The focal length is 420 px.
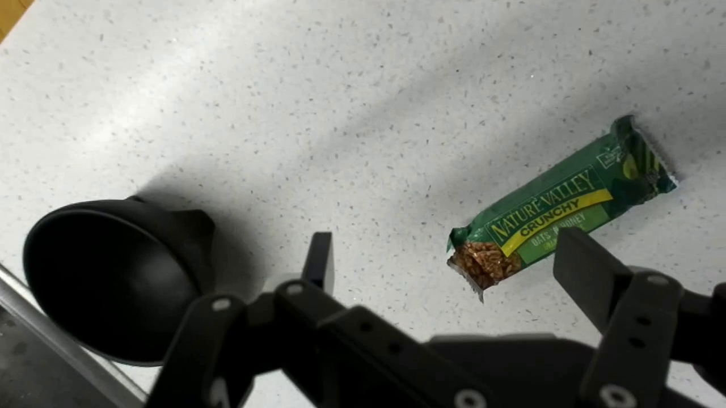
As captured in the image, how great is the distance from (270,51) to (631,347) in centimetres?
22.6

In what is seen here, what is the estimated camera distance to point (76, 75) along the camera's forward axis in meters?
0.269

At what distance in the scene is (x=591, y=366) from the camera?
0.078 m

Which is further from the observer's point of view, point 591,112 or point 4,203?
point 4,203

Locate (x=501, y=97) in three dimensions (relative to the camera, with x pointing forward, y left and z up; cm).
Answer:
(23.3, -7.6, 6.0)

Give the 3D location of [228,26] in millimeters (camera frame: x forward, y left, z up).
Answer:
(241, 79, 104)

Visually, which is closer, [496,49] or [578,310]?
[496,49]

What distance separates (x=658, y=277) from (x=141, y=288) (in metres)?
0.307

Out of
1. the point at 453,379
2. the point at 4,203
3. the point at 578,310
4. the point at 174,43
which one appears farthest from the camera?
the point at 4,203

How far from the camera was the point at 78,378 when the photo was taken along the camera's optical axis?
1.271 feet

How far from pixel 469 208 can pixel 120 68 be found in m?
0.237

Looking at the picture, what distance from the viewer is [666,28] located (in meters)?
0.208

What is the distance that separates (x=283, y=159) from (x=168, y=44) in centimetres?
9.6

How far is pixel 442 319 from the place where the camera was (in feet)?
0.987

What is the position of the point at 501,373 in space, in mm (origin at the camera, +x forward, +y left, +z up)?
(87, -28, -35)

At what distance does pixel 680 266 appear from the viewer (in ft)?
0.836

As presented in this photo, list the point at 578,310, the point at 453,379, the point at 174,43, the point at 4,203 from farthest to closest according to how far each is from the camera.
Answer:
the point at 4,203, the point at 578,310, the point at 174,43, the point at 453,379

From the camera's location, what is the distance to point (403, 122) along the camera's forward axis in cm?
24.7

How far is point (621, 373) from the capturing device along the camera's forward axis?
76 millimetres

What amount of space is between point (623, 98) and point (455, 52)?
0.305 feet

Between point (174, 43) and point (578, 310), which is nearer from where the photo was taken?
point (174, 43)

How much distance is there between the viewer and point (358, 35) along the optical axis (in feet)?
0.761

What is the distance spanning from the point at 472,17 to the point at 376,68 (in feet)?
0.189
